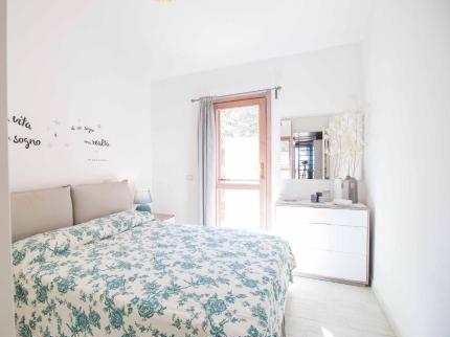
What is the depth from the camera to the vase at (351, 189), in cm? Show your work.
Edges: (351, 176), (352, 203)
Actual size across the view ≈ 30.6 cm
Apparent size = √((352 - 351)² + (203 - 176)²) = 27 px
Focal length ≈ 240 px
Depth = focal length × actual size / apparent size = 240 × 30.6 / 27 = 272.0 cm
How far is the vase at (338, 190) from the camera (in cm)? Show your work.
Edges: (338, 178), (337, 199)
Actual size across the view ≈ 24.6 cm
Apparent size = √((338 - 337)² + (199 - 178)²) = 21 px
Depth = focal length × actual size / apparent size = 240 × 24.6 / 21 = 281.1 cm
